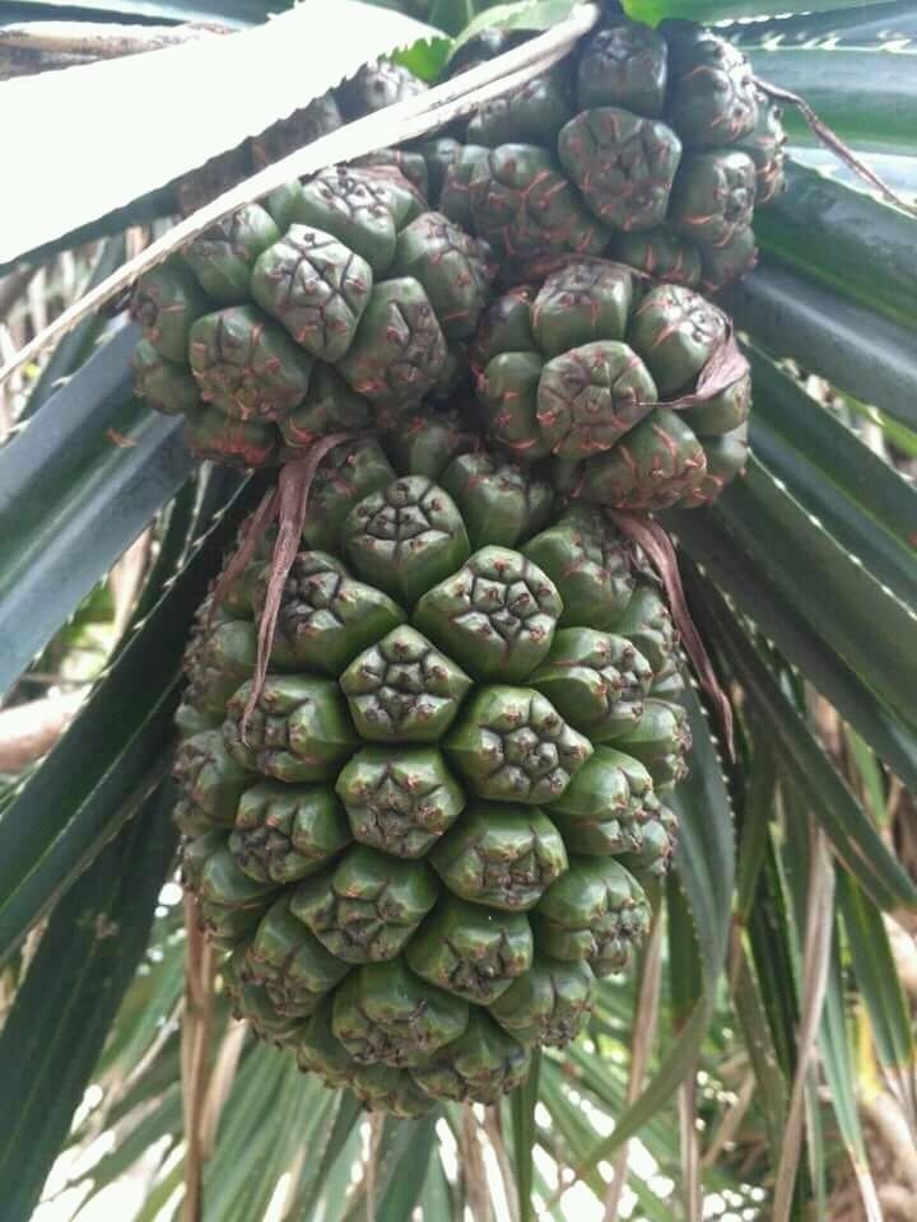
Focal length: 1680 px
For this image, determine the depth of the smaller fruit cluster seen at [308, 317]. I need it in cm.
It's roughly 48.8 cm from the lens.
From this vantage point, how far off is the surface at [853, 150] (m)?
Somewhere near 0.605 m.
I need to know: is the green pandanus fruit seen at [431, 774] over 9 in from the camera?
yep
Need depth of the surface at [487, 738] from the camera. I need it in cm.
Roughly 48.5 cm from the viewpoint.
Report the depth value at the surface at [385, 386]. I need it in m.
0.509 m.
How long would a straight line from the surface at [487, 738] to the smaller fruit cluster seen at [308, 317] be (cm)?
The distance is about 13.3 cm.
